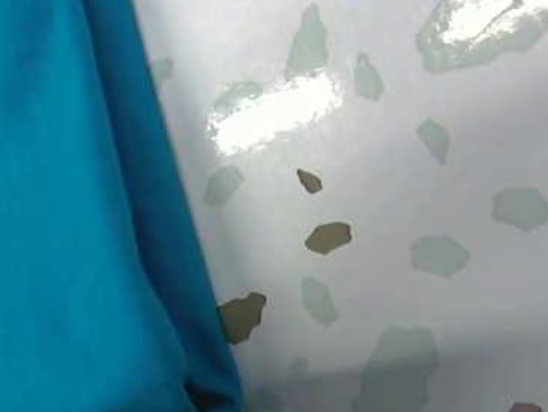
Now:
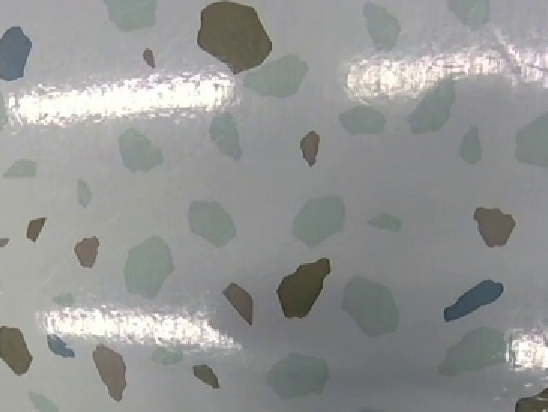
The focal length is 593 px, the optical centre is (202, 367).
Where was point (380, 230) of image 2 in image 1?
out of view
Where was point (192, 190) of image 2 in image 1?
out of view
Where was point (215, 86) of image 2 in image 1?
out of view
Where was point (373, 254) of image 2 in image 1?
out of view
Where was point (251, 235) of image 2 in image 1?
out of view
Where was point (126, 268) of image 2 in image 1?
out of view
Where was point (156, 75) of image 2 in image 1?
out of view
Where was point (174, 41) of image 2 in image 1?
out of view
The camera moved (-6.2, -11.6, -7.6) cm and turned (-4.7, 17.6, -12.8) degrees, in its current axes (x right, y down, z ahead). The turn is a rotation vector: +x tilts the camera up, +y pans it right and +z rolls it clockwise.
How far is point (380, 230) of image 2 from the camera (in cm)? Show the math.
Match in image 1: out of view, so can't triangulate
Depth by eye ≈ 16.0 cm
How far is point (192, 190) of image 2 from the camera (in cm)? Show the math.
Match in image 1: out of view, so can't triangulate
Depth by eye ≈ 17.4 cm
